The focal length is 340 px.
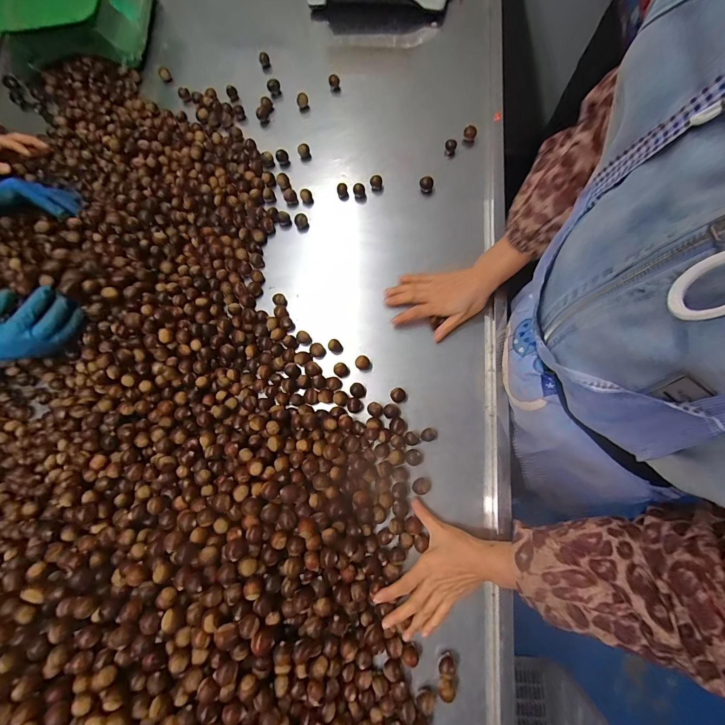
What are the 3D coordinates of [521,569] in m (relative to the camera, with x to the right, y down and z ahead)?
(0.171, 0.224, 0.367)

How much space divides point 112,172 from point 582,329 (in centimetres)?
78.7

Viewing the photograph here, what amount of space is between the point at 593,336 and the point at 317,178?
0.563 meters

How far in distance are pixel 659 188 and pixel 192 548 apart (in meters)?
0.546

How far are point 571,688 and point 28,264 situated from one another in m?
1.667

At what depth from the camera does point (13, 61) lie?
2.210 feet

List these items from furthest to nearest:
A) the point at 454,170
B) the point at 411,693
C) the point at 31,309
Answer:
the point at 454,170 → the point at 31,309 → the point at 411,693

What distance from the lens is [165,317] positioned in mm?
532

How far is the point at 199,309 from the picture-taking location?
0.558 metres

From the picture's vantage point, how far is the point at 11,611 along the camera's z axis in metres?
0.402

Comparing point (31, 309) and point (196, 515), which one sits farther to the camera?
point (31, 309)

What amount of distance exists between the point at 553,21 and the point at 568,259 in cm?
122.7

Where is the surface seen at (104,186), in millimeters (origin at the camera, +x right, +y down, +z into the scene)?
(-466, -318, 614)

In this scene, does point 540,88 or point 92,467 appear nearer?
point 92,467

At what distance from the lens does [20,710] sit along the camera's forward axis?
0.342m

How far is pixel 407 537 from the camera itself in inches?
18.36

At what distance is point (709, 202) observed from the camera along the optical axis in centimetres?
17.2

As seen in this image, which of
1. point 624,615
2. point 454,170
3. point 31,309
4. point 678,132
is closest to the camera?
point 678,132

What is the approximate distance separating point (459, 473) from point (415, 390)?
0.137m

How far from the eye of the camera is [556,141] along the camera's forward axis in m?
0.415

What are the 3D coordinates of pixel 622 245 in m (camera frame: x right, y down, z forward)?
(0.163, -0.073, 0.213)

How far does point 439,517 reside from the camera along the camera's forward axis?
48.2 centimetres

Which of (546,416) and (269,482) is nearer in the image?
(546,416)
